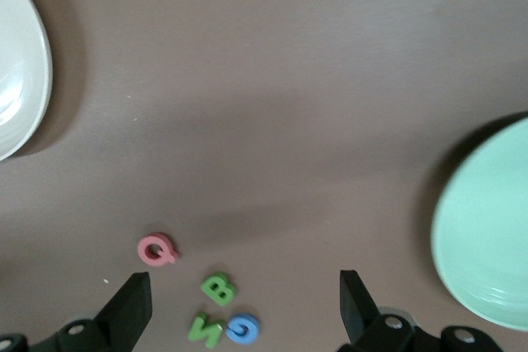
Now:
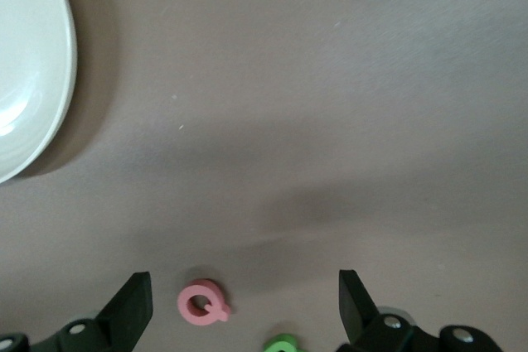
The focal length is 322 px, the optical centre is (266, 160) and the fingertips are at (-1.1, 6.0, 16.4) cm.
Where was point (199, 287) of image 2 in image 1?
[154, 238]
